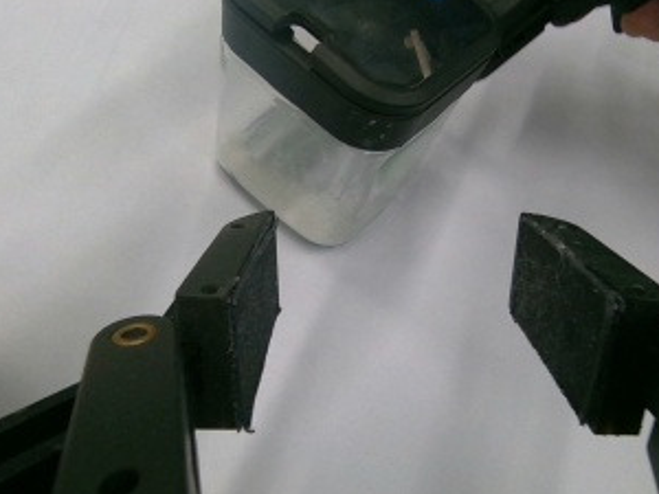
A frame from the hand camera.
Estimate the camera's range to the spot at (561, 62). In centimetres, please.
30.0 cm
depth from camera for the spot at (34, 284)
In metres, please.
0.168 m
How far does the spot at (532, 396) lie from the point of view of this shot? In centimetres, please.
19.1 cm
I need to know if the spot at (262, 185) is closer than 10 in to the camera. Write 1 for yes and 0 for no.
1
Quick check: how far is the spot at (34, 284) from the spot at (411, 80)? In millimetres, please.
143 mm
